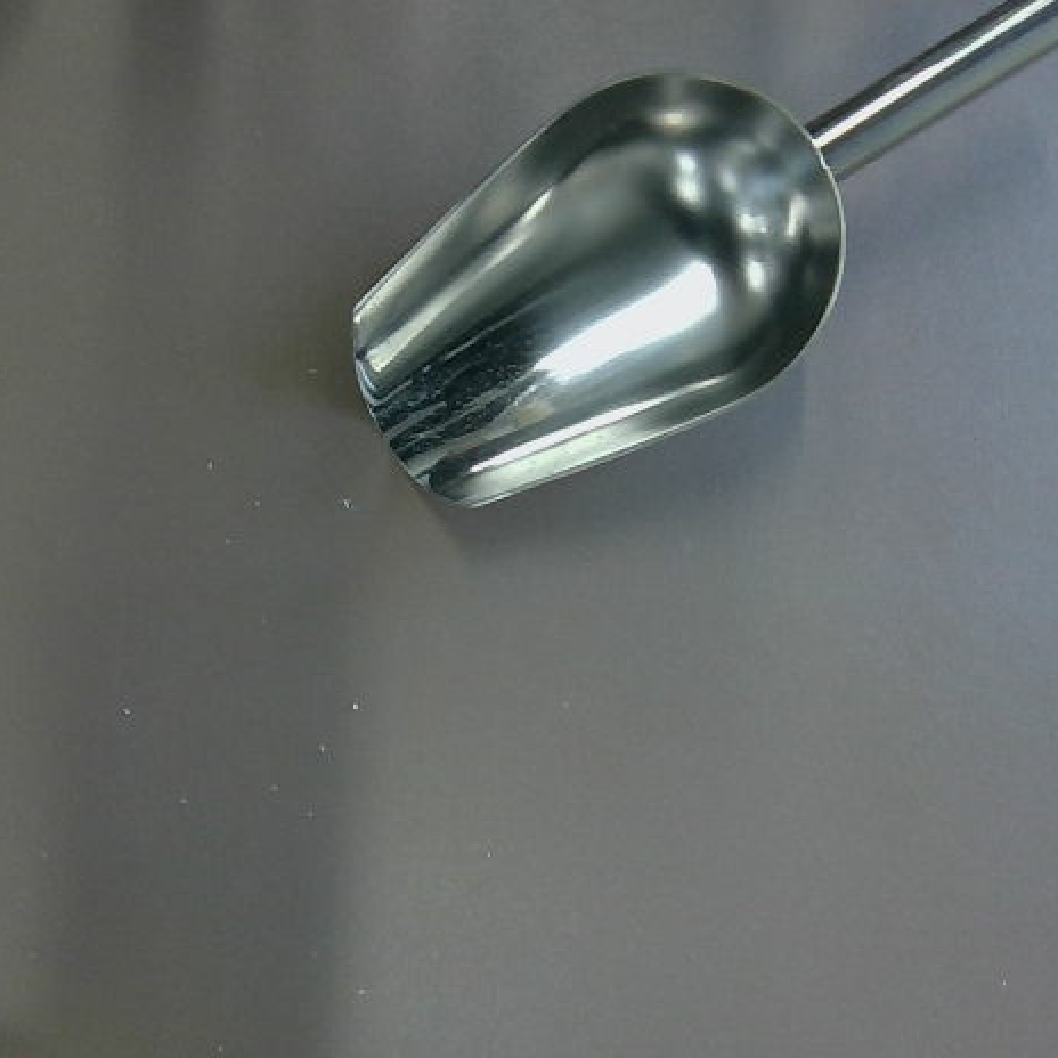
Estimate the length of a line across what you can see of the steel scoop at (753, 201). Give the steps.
Actual size: about 8.0 cm
Endpoints: (659, 76), (830, 304)
Apparent size = sqrt((830 - 659)^2 + (304 - 76)^2) = 285 px
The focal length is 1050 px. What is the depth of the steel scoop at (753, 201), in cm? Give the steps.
Distance from the camera = focal length * actual size / apparent size = 1050 * 8.0 / 285 = 29.5 cm
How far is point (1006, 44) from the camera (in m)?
0.28
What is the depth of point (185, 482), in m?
0.33
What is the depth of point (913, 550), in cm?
33.2
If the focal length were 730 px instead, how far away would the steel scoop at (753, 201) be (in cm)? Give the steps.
Distance from the camera = focal length * actual size / apparent size = 730 * 8.0 / 285 = 20.5 cm
